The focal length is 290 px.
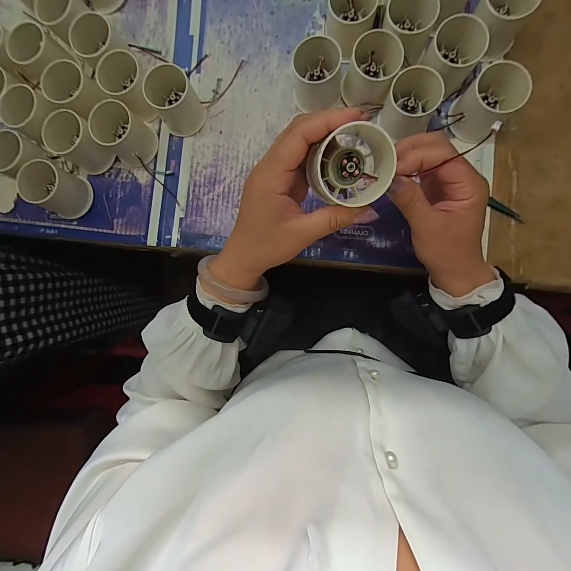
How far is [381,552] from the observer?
14.7 centimetres

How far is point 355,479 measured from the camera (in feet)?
0.606

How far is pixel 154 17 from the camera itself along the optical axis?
1.201ft

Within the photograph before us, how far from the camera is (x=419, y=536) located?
15.0 cm

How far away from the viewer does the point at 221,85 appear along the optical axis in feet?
1.172

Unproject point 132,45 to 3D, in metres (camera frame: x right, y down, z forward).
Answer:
(-0.192, -0.302, 0.362)

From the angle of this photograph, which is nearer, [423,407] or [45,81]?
[423,407]

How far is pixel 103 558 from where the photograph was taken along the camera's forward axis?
0.141 meters

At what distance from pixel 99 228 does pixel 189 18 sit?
0.935 feet

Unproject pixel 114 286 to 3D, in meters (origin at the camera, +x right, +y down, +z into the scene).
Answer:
(-0.383, 0.001, 0.646)

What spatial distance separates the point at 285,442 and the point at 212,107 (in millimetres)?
377

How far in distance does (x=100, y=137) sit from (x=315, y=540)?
1.368 feet

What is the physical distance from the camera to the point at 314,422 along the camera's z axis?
0.717ft

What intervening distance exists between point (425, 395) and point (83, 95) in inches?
18.53

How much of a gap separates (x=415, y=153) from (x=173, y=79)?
29.7 cm

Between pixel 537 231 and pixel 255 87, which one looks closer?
pixel 537 231

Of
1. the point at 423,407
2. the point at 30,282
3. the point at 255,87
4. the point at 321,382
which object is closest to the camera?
the point at 423,407

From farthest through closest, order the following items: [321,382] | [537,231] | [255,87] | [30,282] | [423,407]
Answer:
1. [30,282]
2. [255,87]
3. [537,231]
4. [321,382]
5. [423,407]

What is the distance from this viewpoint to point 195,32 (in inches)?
14.04

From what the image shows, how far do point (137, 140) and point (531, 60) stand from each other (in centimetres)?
46.0

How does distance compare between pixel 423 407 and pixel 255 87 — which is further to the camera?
pixel 255 87

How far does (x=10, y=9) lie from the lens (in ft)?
1.297

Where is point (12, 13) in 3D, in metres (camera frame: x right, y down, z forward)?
(-0.373, -0.371, 0.393)
